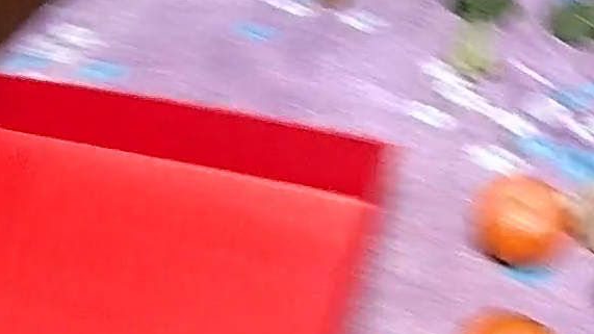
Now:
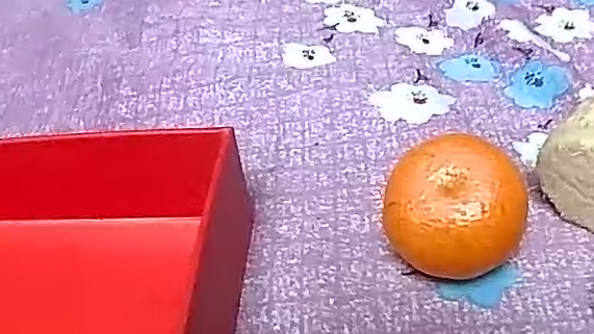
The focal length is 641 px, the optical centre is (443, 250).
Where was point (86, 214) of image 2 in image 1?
[271, 177]
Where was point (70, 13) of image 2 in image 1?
[241, 37]
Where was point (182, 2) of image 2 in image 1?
[336, 53]
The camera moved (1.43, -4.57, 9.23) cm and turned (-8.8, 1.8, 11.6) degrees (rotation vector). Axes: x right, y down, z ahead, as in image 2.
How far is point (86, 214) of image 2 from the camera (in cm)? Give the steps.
Match in image 1: (271, 177)
Lens distortion: too large to triangulate
Depth ≈ 17.1 cm
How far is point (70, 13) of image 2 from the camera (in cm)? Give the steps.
Match in image 1: (241, 37)
Lens distortion: too large to triangulate
Depth ≈ 26.2 cm
